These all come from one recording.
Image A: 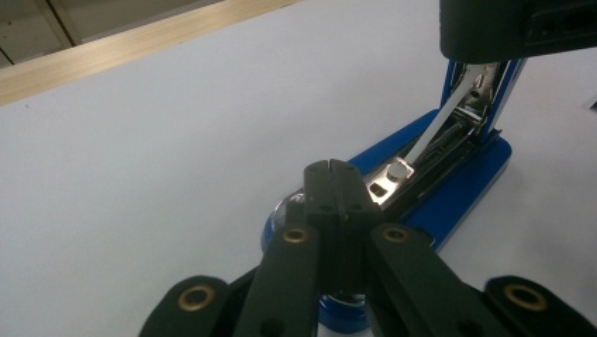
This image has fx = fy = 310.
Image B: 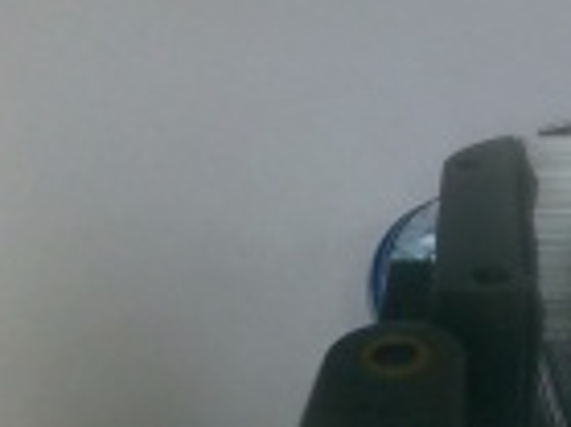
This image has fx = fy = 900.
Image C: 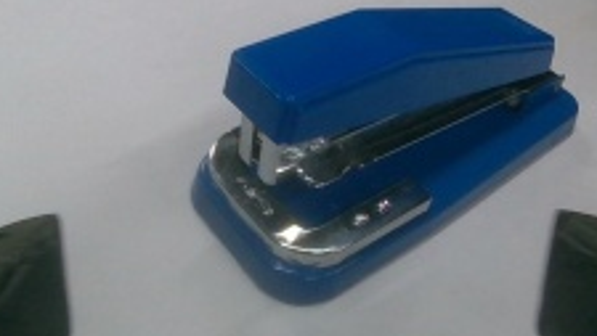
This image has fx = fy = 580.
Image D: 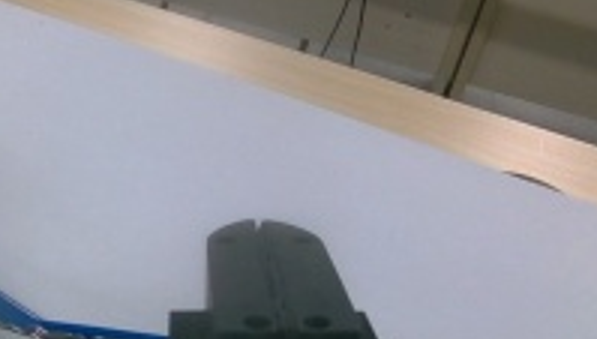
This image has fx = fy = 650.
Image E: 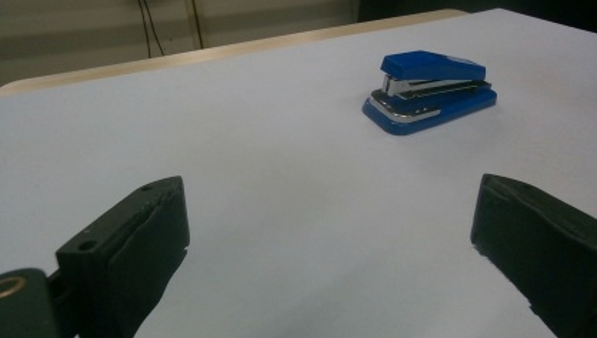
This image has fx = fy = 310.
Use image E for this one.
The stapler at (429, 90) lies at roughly 0.277 m from the camera.
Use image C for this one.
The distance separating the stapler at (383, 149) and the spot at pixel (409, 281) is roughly 0.037 m.
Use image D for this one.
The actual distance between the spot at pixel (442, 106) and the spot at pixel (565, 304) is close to 0.180 m.
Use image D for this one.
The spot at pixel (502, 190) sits 0.288 m from the camera.
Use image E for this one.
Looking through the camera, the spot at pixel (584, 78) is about 0.359 m away.
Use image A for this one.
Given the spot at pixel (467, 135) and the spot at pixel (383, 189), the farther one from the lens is the spot at pixel (467, 135).
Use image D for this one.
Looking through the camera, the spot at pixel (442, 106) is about 0.395 m away.
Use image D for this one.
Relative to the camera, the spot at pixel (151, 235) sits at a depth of 0.223 m.
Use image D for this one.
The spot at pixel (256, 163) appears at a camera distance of 0.271 m.
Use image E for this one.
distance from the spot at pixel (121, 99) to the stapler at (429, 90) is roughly 0.296 m
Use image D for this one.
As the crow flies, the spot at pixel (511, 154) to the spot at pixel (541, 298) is 0.139 m.
